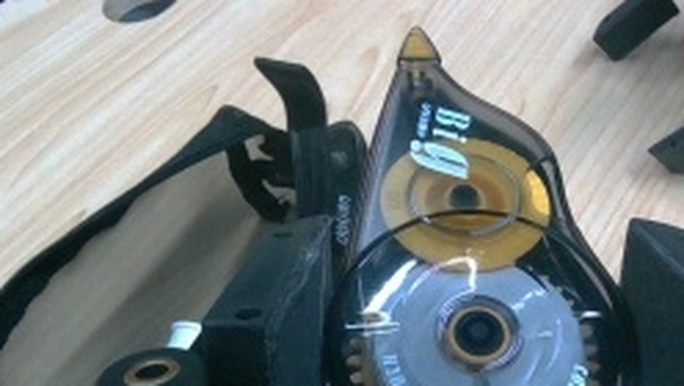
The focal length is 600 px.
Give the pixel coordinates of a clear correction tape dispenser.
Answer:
(473, 326)

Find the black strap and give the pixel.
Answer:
[84, 235]

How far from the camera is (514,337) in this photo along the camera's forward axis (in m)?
0.09

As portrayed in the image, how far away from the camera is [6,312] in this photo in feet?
0.59

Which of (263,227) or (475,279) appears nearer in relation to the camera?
(475,279)

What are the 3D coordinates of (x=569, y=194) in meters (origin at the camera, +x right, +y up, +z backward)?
(0.104, 0.000, -0.263)

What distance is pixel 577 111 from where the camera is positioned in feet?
0.97

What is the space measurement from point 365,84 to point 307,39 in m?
0.05

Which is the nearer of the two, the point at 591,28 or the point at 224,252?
the point at 224,252

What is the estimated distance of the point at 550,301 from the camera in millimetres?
90

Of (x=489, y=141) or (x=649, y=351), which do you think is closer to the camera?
(x=649, y=351)

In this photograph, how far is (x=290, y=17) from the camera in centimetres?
38.0

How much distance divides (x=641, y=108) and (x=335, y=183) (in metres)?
0.18

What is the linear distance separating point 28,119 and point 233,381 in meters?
0.33

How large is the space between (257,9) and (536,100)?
0.610 feet

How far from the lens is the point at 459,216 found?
0.10 metres

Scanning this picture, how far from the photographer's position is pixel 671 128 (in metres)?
0.28

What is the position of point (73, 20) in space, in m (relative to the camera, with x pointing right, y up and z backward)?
(-0.167, 0.108, -0.411)

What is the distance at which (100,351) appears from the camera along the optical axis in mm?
255
